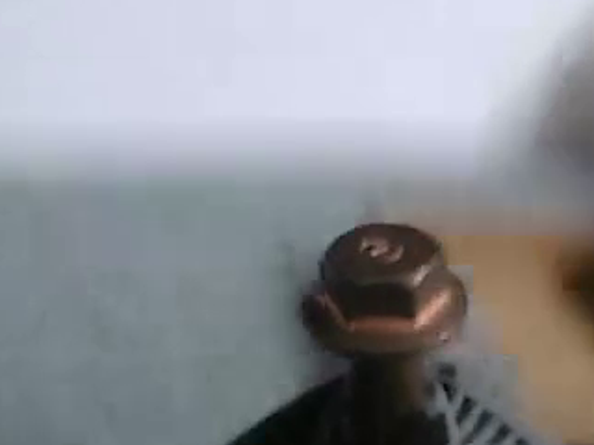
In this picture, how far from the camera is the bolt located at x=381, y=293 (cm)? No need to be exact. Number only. 11
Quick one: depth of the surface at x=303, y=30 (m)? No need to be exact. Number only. 0.50
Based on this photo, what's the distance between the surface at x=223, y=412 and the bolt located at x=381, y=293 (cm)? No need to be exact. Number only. 21
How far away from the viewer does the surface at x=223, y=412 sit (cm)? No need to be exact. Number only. 31
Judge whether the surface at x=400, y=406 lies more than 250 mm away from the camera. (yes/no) No
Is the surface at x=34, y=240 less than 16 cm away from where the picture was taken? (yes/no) No
